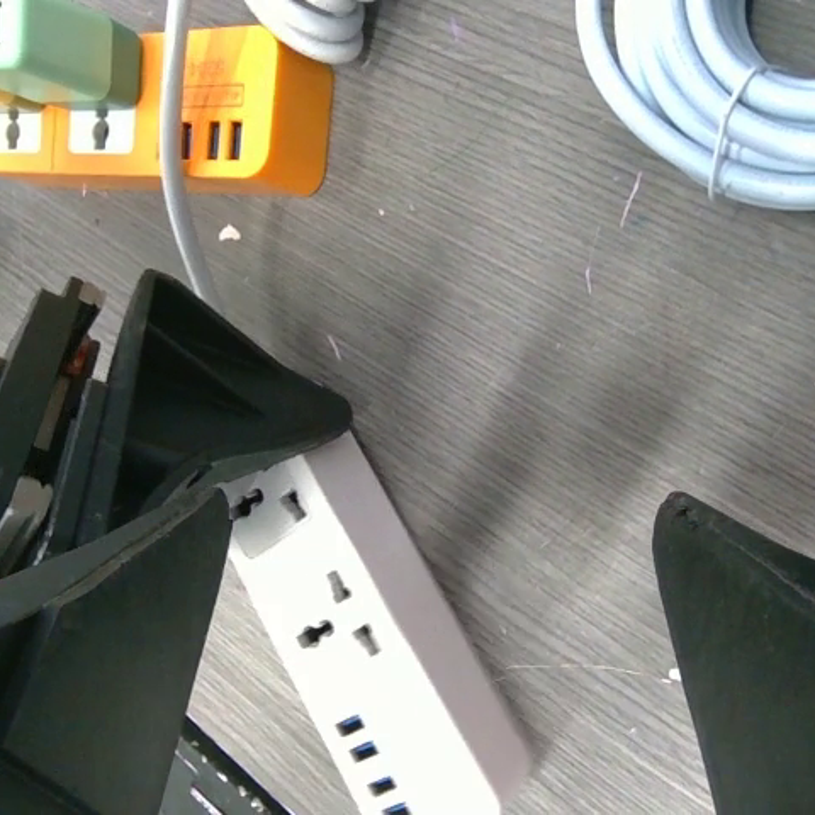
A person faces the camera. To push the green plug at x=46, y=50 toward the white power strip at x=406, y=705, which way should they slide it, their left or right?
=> Left
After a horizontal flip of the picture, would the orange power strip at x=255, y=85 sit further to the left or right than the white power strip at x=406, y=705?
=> Right
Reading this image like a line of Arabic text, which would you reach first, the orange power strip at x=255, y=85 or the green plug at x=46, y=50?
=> The orange power strip
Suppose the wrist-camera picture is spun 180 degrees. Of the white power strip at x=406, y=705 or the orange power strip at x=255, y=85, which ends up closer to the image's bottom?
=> The orange power strip
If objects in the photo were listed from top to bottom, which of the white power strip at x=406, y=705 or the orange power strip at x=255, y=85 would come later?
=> The white power strip
